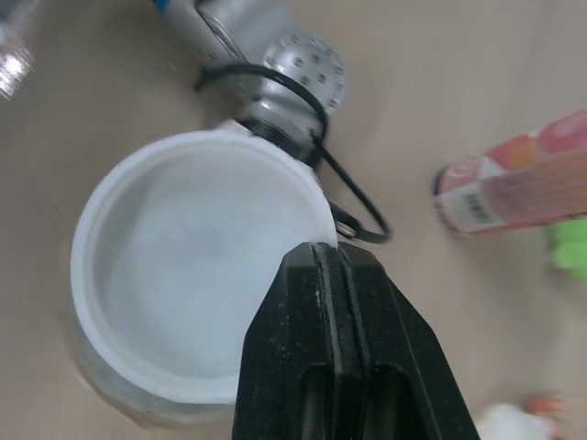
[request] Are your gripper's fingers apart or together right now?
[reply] My gripper is closed, with its two black fingers pressed together.
[request] Under 4.7 centimetres from the camera, the spot at pixel column 137, row 155? Yes or no?
[reply] No
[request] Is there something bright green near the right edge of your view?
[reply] Yes, a bright green object is partly visible at the right edge.
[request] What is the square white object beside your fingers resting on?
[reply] The white object is round, not square.
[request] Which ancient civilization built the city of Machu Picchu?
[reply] Machu Picchu was built by the Inca civilization.
[request] What's the camera depth reading for the white lid seen at column 193, row 274 (cm)? Digits only.
[reply] 10.9
